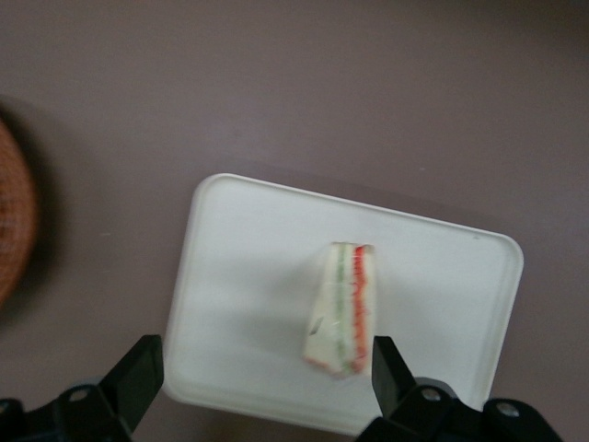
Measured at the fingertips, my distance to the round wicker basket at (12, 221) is 32.5 cm.
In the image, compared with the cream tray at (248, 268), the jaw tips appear lower.
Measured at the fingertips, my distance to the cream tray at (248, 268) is 24.6 cm.
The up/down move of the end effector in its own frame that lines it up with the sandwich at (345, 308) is 8.3 cm down.
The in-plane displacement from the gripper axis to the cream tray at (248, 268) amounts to 4.1 cm left and 3.6 cm down.
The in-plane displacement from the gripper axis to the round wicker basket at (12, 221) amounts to 26.3 cm left and 2.6 cm up.
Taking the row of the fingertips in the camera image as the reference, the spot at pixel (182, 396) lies below it.
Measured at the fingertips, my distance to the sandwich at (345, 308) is 25.8 cm.
